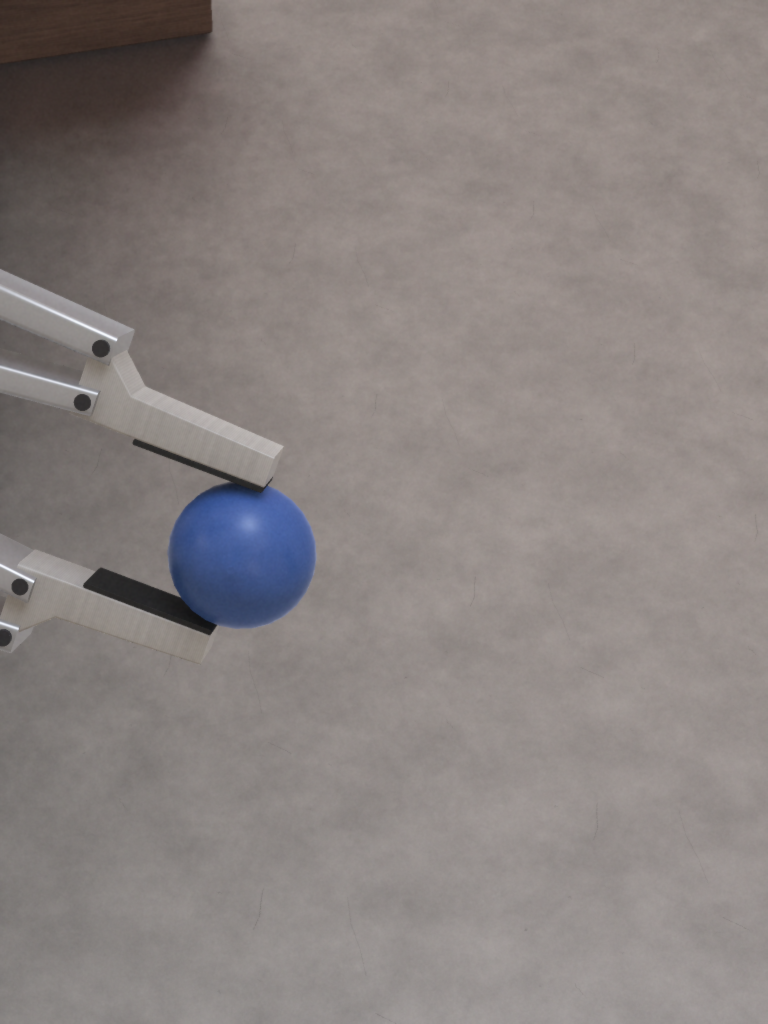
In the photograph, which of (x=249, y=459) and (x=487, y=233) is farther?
(x=487, y=233)

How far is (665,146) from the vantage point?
234.9 cm

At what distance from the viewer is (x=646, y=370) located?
2035mm

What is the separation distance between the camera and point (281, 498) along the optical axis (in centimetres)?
54.8

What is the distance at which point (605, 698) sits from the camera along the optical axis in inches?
66.98

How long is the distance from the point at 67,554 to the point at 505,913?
53.7 centimetres

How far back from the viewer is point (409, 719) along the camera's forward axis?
1.681m

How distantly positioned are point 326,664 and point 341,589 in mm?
92

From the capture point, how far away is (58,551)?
182.7 cm

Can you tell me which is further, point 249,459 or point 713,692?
point 713,692

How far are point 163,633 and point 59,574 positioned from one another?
32mm

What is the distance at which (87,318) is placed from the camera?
542mm

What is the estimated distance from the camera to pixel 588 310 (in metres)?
2.109

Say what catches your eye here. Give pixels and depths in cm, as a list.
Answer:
- ball (241, 555): 53.5 cm

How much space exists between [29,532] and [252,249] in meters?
0.483

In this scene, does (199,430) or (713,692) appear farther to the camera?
(713,692)

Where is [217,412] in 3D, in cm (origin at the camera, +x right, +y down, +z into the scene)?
(-15.9, -9.5, 197.7)

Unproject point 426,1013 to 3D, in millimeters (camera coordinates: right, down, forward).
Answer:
(30, 356, 1468)
